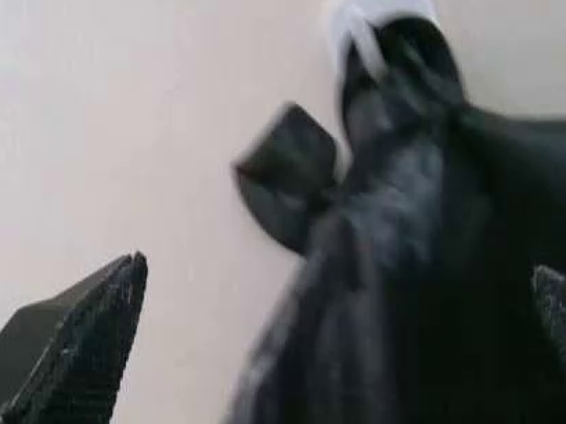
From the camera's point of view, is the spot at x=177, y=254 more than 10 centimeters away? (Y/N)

Y

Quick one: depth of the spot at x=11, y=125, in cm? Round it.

39 centimeters or so.

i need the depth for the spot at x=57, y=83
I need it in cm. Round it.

About 36 centimeters from the camera.

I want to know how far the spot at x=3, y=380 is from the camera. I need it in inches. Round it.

The camera is 3 inches from the spot at x=3, y=380.

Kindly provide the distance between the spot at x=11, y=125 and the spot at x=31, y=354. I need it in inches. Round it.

Estimated: 15 inches.

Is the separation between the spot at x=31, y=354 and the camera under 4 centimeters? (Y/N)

N

